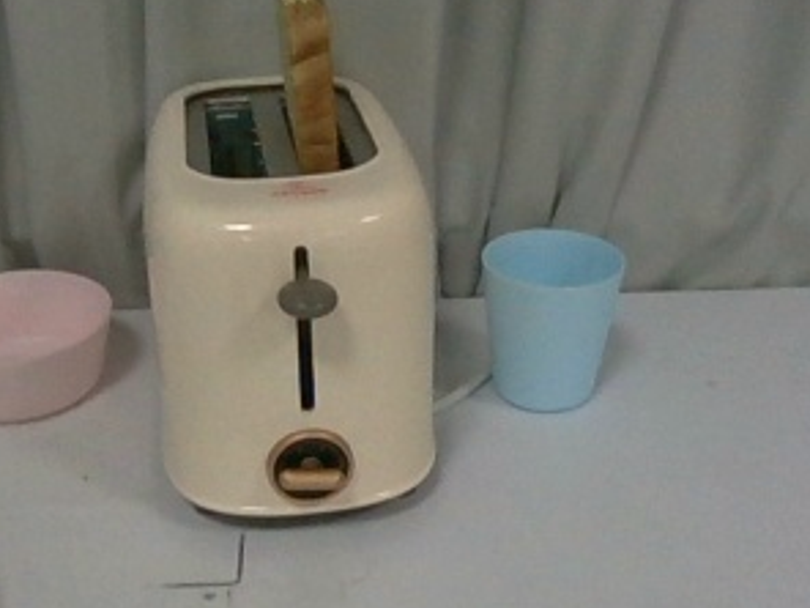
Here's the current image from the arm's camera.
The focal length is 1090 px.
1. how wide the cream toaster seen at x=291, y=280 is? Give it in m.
Maybe 0.127 meters.
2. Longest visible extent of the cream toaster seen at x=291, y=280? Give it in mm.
186 millimeters.
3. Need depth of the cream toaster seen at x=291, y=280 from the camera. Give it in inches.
The camera is 17.9 inches from the cream toaster seen at x=291, y=280.
